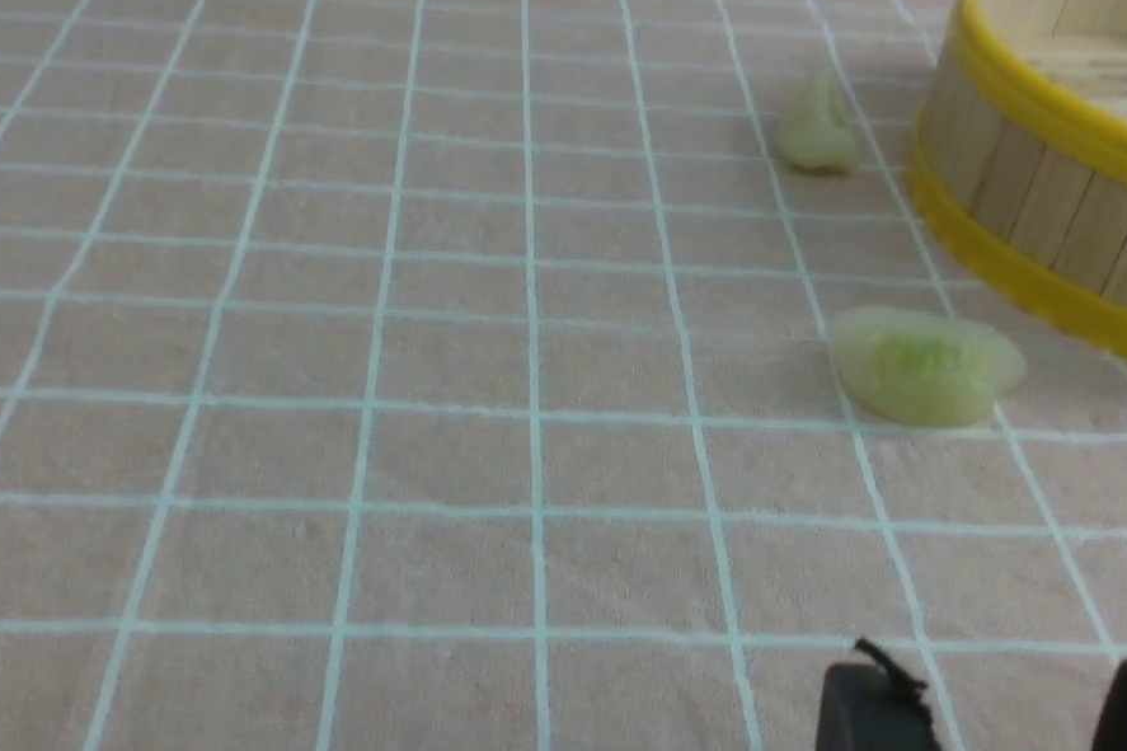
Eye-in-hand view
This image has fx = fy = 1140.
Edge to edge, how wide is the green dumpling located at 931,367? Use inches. About 2.3 in.
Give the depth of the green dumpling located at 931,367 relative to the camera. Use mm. It's roughly 344 mm from the lens.
